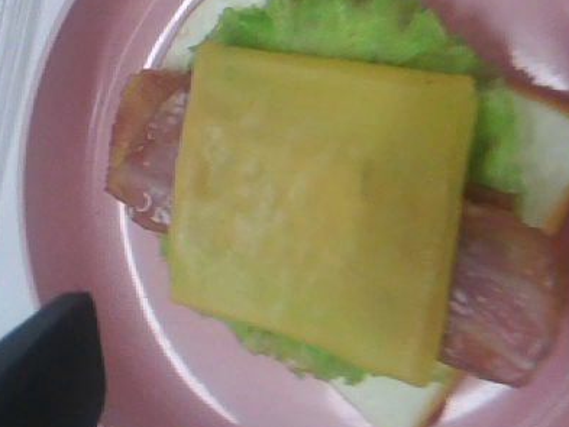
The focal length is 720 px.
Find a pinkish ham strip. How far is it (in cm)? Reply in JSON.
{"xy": [507, 294], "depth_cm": 17.7}
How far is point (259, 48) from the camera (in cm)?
21.0
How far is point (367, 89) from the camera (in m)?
0.19
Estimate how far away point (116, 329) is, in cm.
25.0
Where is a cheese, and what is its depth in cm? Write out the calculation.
Pixel: (320, 174)
Edge pixels: (174, 193), (457, 232)
Apparent size = √((457 - 174)² + (232 - 193)²) = 286 px
Physical size ≈ 8.2 cm
Depth = focal length · physical size / apparent size = 720 · 8.2 / 286 = 20.6 cm
